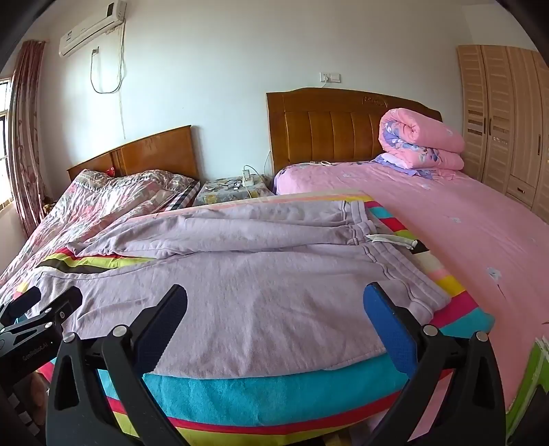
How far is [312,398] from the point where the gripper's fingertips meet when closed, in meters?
0.154

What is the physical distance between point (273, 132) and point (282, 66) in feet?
1.939

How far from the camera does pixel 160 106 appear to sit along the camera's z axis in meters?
1.335

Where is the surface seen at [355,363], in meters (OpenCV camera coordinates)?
(0.092, 0.157, 0.194)

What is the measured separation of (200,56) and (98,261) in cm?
163.9

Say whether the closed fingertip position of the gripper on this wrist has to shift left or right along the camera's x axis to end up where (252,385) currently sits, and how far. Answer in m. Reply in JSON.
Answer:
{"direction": "left", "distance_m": 0.028}

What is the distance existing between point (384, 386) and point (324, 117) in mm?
1615

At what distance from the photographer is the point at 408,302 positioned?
0.242m

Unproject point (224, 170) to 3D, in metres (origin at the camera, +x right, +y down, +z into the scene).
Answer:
(-0.431, -0.467, 1.671)

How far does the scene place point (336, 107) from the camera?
1.399m

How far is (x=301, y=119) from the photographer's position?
1407 millimetres

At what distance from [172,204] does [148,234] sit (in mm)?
831

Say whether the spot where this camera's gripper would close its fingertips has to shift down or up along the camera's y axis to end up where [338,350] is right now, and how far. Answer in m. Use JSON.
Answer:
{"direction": "down", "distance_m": 0.106}

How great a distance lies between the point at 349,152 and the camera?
1.516m

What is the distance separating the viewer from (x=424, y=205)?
0.767m

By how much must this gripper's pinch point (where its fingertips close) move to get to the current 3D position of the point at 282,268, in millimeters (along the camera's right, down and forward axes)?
(10, 32, 216)

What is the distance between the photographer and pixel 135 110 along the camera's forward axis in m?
1.299

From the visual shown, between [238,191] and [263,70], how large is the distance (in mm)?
997

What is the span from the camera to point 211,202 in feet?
4.428

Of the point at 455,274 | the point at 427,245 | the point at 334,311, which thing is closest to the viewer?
the point at 334,311

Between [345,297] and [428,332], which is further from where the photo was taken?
[345,297]

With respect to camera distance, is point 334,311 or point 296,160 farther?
point 296,160

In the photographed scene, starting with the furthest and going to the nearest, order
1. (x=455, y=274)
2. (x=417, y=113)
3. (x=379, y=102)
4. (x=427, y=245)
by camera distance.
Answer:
(x=379, y=102) > (x=417, y=113) > (x=427, y=245) > (x=455, y=274)

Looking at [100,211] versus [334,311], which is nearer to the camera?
[334,311]

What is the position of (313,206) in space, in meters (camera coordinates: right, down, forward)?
(0.096, -0.052, 0.542)

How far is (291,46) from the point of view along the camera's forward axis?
123.4 centimetres

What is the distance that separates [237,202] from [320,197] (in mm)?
253
